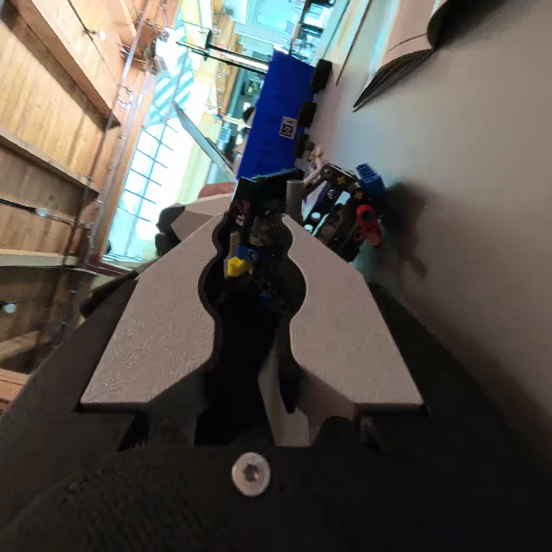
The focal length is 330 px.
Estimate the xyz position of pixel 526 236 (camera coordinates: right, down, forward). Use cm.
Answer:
(6.5, -1.2, 9.2)

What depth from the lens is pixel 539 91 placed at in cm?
9.7

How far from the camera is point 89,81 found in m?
3.865

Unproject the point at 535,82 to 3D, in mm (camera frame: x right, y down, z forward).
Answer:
(77, -59, 100)

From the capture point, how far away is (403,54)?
0.178 metres

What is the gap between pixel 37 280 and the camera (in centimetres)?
448.5

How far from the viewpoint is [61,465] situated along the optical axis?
0.179ft

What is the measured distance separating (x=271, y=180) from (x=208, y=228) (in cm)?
5.8

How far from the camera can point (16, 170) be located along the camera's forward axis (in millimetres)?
3458

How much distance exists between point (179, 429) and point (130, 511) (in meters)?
0.014

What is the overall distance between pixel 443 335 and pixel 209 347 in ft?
0.261

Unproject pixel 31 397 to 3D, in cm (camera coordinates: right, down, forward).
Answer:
(-4.8, 2.3, 6.3)

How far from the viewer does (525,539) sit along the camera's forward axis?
0.176 ft

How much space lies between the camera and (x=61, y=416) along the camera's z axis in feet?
0.199

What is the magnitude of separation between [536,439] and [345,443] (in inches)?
1.90

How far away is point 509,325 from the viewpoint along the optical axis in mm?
91
